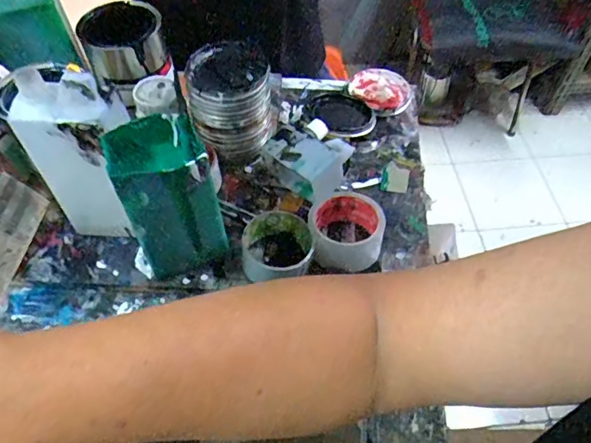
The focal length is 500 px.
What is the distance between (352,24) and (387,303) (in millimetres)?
1681

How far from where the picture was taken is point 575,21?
1797mm

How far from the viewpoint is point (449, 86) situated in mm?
2250

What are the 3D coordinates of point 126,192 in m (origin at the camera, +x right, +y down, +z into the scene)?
(-0.157, -0.027, 0.465)

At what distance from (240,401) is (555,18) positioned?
6.566ft

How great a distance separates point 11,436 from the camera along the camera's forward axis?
18.3cm

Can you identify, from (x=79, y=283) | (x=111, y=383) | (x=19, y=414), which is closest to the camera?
(x=19, y=414)

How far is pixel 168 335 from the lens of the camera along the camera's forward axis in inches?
9.24

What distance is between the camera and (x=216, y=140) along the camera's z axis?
65.8 cm

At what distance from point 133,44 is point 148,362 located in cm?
54.6

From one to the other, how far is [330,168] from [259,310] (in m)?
0.41

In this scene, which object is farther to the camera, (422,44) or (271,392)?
(422,44)

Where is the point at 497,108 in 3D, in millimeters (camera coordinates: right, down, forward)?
(1038, -581, 2530)

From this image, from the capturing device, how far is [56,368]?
19.8cm

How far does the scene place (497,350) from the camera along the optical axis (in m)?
0.26

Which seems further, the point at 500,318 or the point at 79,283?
the point at 79,283

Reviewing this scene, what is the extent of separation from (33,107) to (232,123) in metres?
0.23

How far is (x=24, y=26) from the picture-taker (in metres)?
0.63

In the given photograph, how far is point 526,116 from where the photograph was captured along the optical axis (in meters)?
2.03

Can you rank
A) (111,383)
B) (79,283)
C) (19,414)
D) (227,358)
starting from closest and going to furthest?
(19,414)
(111,383)
(227,358)
(79,283)

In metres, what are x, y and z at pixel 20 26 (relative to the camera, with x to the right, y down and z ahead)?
(-0.346, -0.246, 0.629)

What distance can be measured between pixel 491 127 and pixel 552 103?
357 millimetres

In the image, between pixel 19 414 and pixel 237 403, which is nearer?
pixel 19 414
